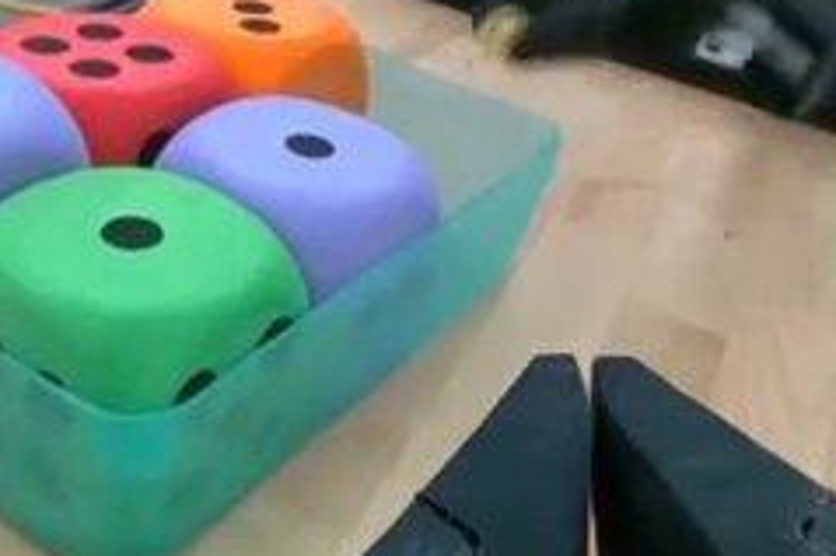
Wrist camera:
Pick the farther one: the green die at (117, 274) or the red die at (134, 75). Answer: The red die is the more distant one.
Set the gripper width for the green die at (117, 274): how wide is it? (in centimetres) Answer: About 7.8cm, judging by the image.
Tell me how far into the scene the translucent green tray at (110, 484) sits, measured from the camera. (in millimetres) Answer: The translucent green tray at (110, 484) sits about 290mm away.
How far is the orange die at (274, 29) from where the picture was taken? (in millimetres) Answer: The orange die at (274, 29) sits about 450mm away.
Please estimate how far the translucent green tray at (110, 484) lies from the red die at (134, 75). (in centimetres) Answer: Somewhere around 15.6cm.
